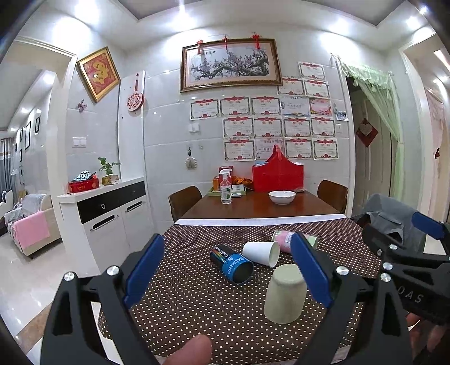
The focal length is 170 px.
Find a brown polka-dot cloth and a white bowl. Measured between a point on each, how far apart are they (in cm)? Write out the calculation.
Brown polka-dot cloth: pixel (189, 298), depth ≈ 32.8 cm
White bowl: pixel (280, 198), depth ≈ 96.6 cm
Difference in the image plane ≈ 43.8 cm
Depth difference = 96.6 - 32.8 = 63.8 cm
Distance = √(difference in the image plane² + depth difference²) = √(43.8² + 63.8²) = 77.4 cm
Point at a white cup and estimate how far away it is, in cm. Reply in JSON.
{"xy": [261, 252], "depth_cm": 42.2}
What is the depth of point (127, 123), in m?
1.567
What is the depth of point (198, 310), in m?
0.290
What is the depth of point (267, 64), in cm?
131.5
